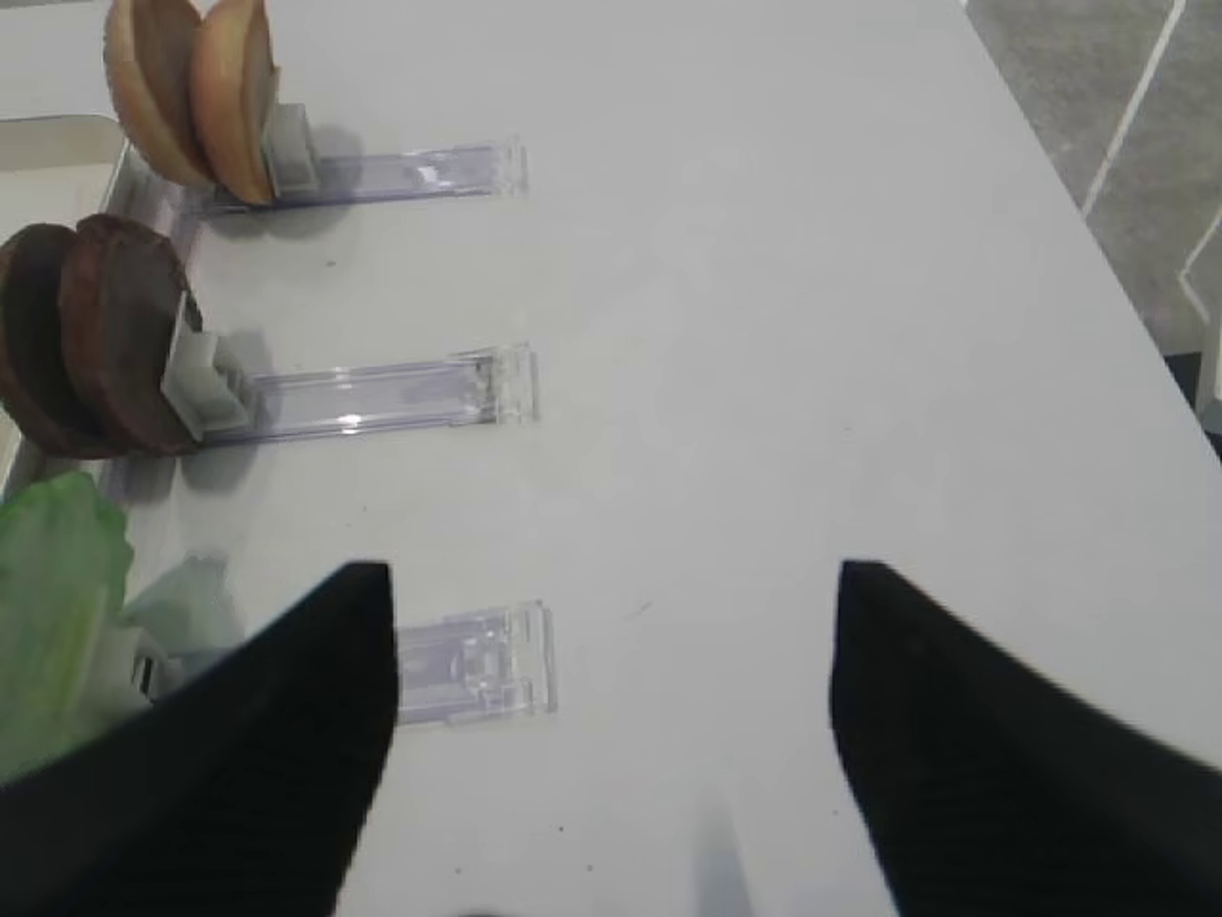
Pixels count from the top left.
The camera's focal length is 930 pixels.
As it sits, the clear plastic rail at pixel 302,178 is 38 millimetres tall.
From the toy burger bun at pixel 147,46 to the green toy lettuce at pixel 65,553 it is 236 millimetres.
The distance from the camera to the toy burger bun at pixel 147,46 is 400 millimetres.
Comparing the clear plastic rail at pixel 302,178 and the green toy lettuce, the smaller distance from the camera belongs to the green toy lettuce.
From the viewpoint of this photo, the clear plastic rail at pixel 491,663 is 332 millimetres away.
